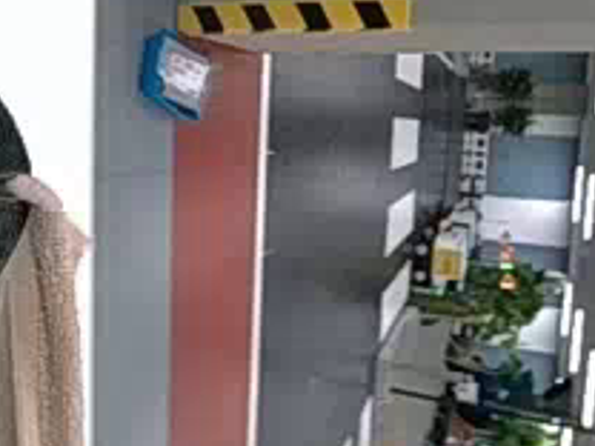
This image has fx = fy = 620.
far object the surface at x=416, y=284 vs the surface at x=141, y=195 = The surface at x=416, y=284
proximity winner the surface at x=507, y=172 vs the surface at x=127, y=212 = The surface at x=127, y=212
the surface at x=336, y=84 vs the surface at x=550, y=32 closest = The surface at x=550, y=32
